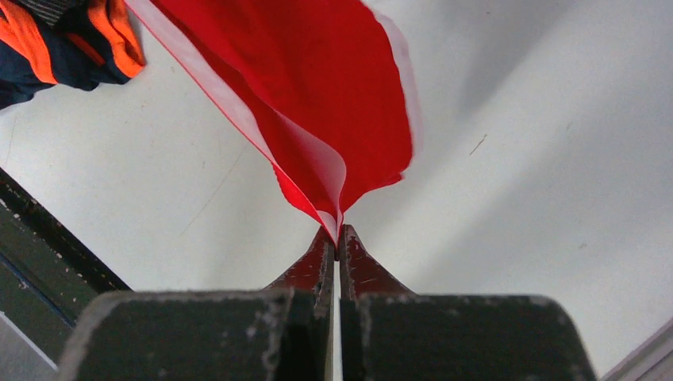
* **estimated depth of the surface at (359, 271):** 92 mm.
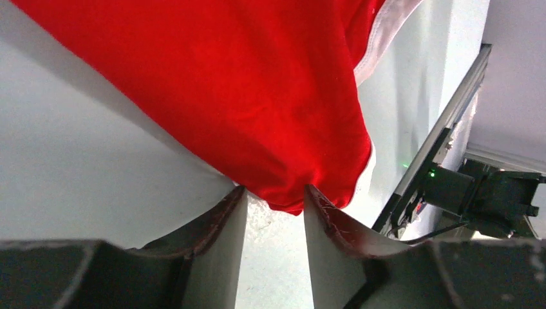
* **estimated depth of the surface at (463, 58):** 419 mm.
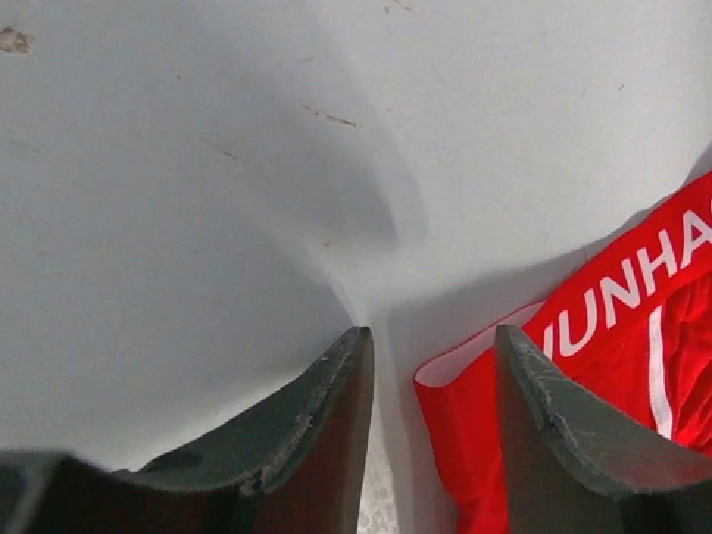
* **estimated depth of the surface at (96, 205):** 112 mm.
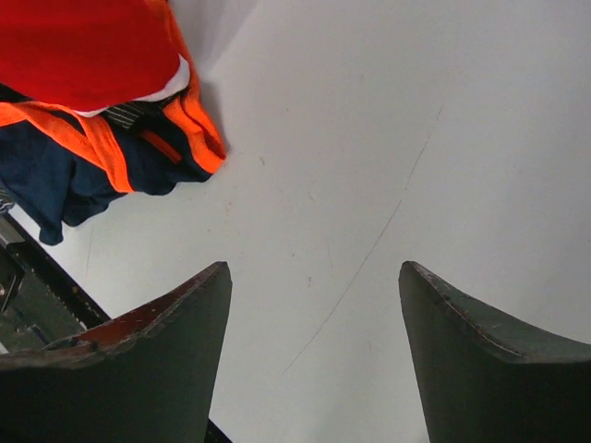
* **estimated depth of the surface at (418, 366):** 120 mm.
